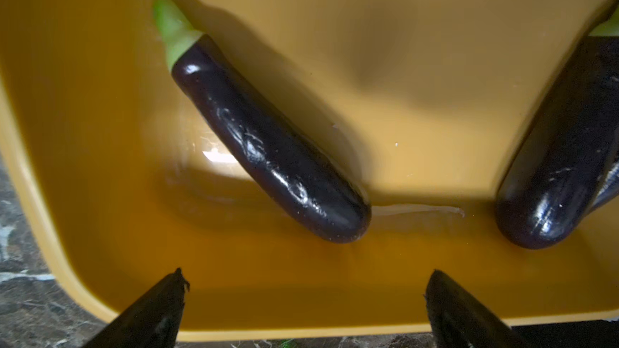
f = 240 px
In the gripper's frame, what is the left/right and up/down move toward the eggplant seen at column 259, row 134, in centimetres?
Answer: left 2.2; up 3.9
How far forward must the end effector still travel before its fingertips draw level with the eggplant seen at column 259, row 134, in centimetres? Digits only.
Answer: 4.9
